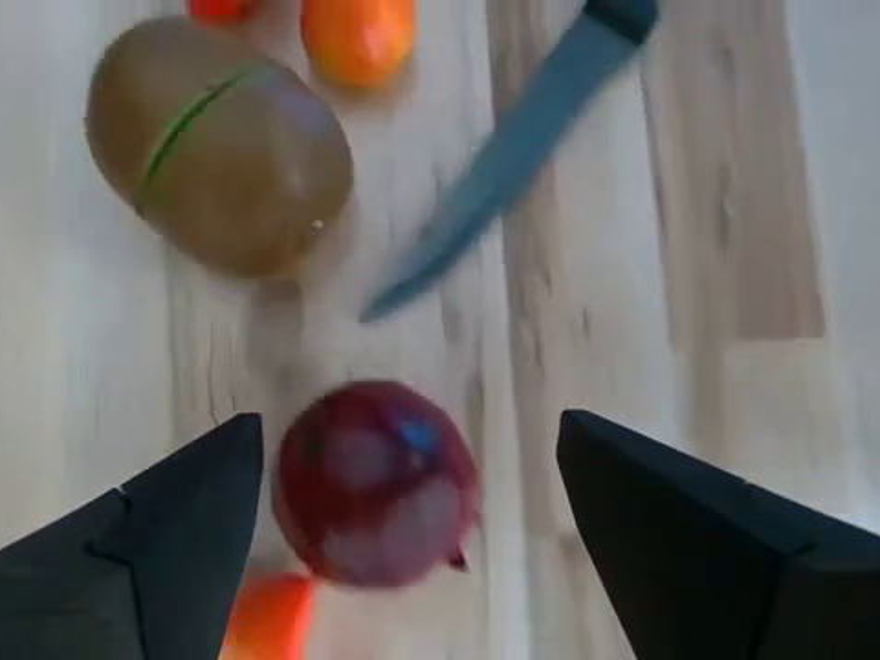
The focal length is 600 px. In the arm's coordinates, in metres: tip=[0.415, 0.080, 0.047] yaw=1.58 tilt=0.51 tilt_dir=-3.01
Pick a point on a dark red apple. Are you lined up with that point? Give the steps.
Dark red apple: pixel (376, 486)
Going straight down, the gripper lands at: (421, 431)
Gap right in the image ≈ -0.011 m
Gap up in the image ≈ -0.012 m
Image right, in the arm's axes = (cos(yaw), sin(yaw)) = (cos(1.58), sin(1.58)) = (-0.009, 1.000)
Image up, in the arm's axes = (-sin(yaw), cos(yaw)) = (-1.000, -0.009)
Move = gap right · image right + gap up · image up = -0.011 · (-0.009, 1.000) + (-0.012) · (-1.000, -0.009) = (0.012, -0.011) m
Target = tip + move = (0.415, 0.080) + (0.012, -0.011) = (0.427, 0.069) m
Length of the move = √(0.012² + (-0.011)²) = 0.016 m
Lined up (within 0.02 m)? 0.016 < 0.02, so yes
